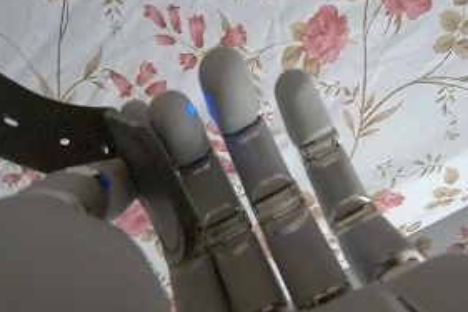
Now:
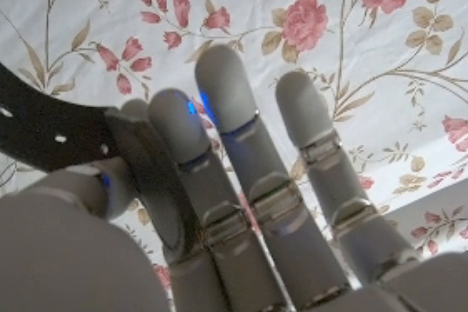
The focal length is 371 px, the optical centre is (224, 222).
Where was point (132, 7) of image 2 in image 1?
[146, 31]
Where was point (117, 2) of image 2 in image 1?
[130, 26]
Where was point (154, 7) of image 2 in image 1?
[168, 29]
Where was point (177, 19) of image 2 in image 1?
[192, 39]
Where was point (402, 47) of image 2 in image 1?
[429, 53]
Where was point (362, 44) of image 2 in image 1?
[386, 53]
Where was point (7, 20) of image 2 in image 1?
[18, 52]
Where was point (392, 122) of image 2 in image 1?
[422, 133]
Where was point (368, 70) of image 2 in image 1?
[395, 80]
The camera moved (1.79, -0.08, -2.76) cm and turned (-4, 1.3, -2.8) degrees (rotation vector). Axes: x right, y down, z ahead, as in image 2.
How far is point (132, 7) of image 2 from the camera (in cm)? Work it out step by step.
Match in image 1: (146, 31)
Lens distortion: small, but non-square pixels can throw off triangulation
Depth by eye ≈ 38.8 cm
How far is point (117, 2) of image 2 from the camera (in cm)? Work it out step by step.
Match in image 1: (130, 26)
Lens distortion: small, but non-square pixels can throw off triangulation
Depth by eye ≈ 38.6 cm
